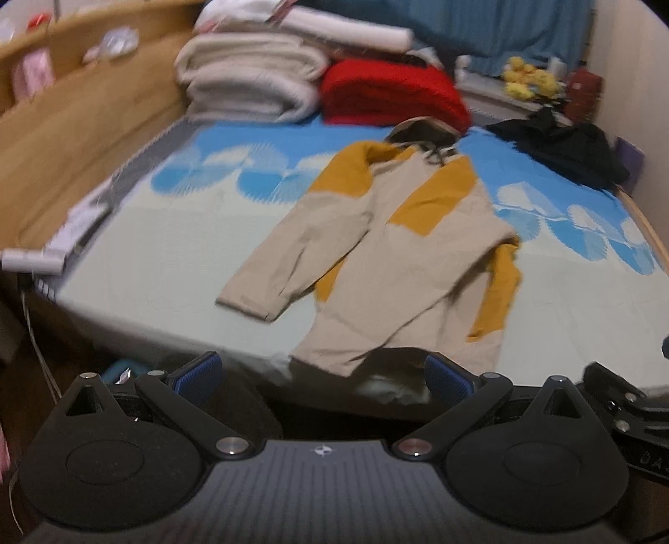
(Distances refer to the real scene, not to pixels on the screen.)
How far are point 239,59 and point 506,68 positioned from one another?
1.555m

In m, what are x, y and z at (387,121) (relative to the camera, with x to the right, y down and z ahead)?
(0.238, -0.621, 1.092)

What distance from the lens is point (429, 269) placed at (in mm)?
532

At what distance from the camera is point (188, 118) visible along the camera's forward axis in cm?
115.5

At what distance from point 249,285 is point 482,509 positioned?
583 millimetres

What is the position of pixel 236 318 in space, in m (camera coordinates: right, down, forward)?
(-0.162, 0.066, 0.547)

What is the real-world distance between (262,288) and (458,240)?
396 mm

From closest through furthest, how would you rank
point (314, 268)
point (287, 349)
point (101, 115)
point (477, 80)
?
point (287, 349), point (314, 268), point (101, 115), point (477, 80)

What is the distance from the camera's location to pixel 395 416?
52.9 centimetres

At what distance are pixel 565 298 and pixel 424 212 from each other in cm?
41.2

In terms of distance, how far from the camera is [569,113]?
1.265 meters

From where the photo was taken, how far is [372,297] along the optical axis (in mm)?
511

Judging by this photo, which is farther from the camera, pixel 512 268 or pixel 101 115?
pixel 101 115

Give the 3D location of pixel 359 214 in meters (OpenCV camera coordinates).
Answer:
(0.074, -0.149, 0.695)

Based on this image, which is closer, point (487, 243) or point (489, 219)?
point (487, 243)

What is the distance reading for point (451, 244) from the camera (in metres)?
0.578

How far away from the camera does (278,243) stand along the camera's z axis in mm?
668

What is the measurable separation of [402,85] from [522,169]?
0.566 meters

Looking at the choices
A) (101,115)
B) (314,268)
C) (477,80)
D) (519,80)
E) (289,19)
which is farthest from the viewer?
(477,80)

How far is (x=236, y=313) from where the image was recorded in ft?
1.820

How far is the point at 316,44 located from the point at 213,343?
1131 mm

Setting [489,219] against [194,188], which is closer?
[489,219]

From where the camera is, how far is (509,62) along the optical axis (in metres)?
1.311
